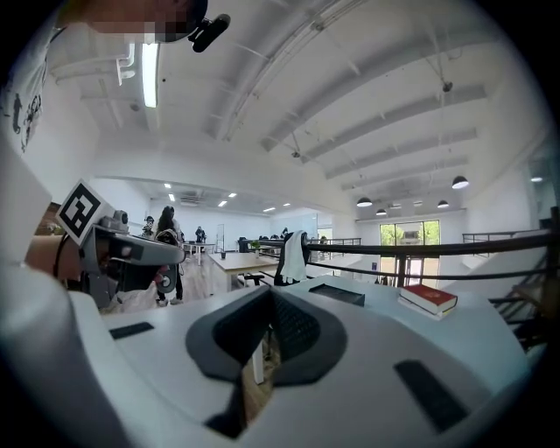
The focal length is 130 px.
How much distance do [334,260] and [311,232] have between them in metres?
1.62

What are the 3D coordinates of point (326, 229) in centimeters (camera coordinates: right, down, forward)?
(236.0, 29.9, 578.7)

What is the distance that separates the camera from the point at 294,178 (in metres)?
4.24

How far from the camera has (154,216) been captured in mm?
4848

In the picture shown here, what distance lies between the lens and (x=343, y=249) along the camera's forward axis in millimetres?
1154

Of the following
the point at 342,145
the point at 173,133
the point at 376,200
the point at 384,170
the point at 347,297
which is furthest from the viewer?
the point at 376,200

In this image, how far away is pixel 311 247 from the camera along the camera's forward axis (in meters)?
1.41

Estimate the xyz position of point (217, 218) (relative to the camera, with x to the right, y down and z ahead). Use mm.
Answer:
(-2668, -224, 5831)

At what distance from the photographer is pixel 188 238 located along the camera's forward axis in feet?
17.38

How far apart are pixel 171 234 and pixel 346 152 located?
16.294 ft

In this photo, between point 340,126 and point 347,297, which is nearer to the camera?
point 347,297

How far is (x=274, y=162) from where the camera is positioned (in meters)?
3.85

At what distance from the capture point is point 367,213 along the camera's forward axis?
18.307ft

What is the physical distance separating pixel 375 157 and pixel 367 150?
19.91 inches

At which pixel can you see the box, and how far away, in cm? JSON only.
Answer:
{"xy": [339, 294], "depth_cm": 57.2}

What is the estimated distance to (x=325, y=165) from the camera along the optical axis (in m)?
4.57

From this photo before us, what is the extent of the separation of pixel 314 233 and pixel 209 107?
5.71 meters

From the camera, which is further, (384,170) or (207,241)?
(207,241)
